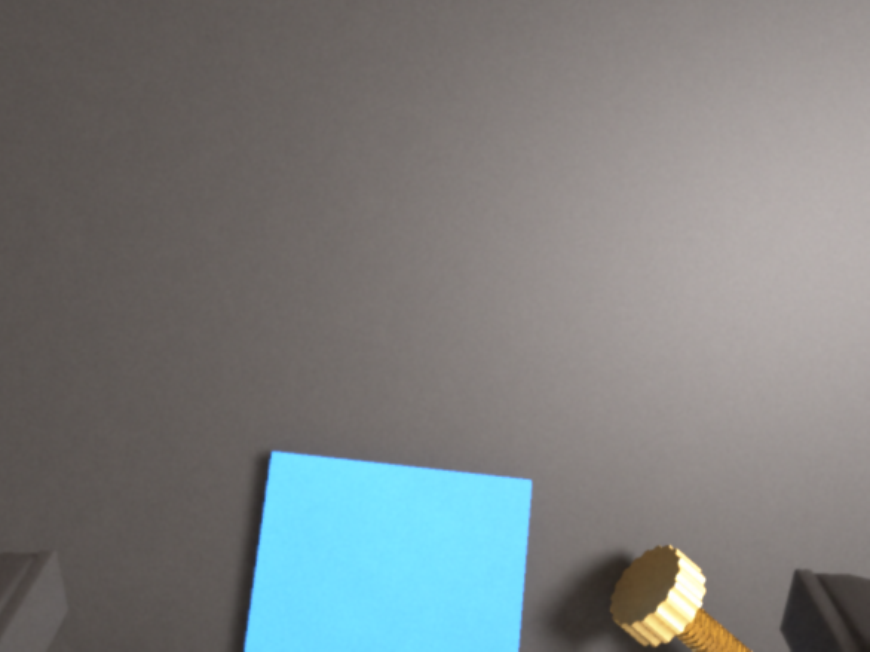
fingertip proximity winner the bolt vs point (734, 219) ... the bolt
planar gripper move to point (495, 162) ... right by 1.6 cm; up by 2.0 cm
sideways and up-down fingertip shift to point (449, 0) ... right by 0.5 cm; up by 5.3 cm
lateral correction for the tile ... left by 0.6 cm
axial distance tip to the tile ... 5.6 cm
